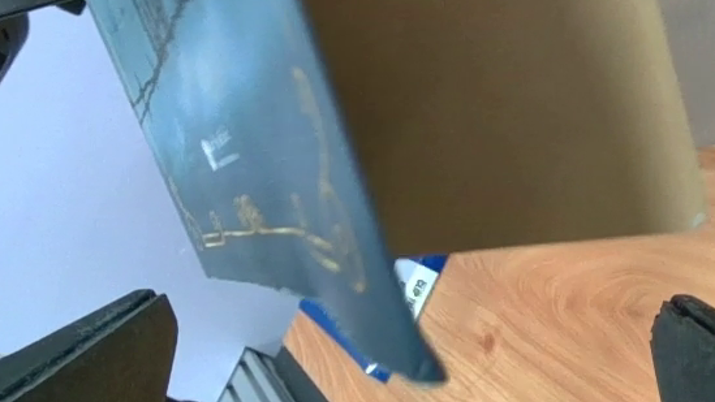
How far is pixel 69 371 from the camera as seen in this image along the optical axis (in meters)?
0.112

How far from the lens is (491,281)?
22.52 inches

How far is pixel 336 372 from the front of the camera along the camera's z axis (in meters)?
0.722

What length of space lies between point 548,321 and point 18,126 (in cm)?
57.9

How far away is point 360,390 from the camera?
669mm

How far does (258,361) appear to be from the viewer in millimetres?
904

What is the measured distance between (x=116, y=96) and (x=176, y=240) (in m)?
0.161

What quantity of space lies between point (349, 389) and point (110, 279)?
1.088 ft

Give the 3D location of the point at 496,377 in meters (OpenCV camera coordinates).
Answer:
(0.088, 0.111, 0.518)

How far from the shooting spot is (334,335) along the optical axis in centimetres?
76.1

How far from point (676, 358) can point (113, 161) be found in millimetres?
799

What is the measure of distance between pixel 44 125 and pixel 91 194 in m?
0.081

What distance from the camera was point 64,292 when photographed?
0.882 meters

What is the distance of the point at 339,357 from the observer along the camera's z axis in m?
0.733

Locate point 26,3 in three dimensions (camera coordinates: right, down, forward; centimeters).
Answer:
(-8.2, -4.9, 21.4)

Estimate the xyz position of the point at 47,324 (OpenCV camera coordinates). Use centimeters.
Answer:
(-31.8, 12.8, 88.3)

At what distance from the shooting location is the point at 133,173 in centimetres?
87.8
